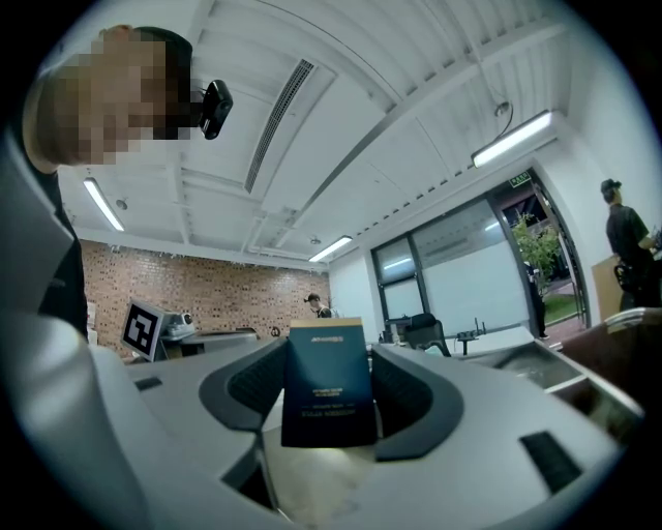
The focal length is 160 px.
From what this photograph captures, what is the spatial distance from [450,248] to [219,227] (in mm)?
4182

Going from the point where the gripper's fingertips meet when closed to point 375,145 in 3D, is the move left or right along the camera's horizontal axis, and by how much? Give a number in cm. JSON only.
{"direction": "right", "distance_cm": 45.9}

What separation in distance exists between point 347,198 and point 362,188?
0.287 metres

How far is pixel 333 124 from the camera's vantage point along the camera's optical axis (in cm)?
101.1

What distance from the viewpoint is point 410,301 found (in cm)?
282.3

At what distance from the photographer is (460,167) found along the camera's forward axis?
1.779 m

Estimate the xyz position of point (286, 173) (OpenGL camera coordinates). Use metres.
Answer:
(-0.453, 0.912, -1.410)

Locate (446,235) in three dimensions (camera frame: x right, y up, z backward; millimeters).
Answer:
(2056, 524, -2428)

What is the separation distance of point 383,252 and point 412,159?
6.748 ft

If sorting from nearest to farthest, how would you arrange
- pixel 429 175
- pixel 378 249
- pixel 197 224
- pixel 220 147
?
1. pixel 220 147
2. pixel 429 175
3. pixel 197 224
4. pixel 378 249

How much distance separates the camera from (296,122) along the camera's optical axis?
1010 mm

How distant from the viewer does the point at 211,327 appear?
8.186ft

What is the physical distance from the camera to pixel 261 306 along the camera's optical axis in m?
3.208

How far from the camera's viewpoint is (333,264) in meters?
4.165

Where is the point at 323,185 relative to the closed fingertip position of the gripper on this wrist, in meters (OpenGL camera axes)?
(-0.098, 1.067, -1.787)

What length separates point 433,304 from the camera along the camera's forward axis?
2.465m

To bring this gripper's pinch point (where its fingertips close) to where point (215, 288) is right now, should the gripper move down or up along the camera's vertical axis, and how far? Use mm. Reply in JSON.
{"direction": "down", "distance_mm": 428}

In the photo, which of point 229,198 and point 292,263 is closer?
point 229,198

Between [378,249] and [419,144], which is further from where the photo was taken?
[378,249]

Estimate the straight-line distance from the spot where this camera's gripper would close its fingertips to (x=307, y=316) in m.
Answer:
3.909

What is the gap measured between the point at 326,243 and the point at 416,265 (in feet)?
6.677

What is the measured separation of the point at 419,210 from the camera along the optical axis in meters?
2.475

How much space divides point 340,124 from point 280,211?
175.4 centimetres

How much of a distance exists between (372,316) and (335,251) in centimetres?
181.5

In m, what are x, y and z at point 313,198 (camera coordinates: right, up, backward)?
(-0.241, 0.915, -2.058)

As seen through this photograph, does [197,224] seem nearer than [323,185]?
No

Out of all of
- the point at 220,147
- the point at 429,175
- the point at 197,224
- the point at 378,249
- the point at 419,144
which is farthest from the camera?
the point at 378,249
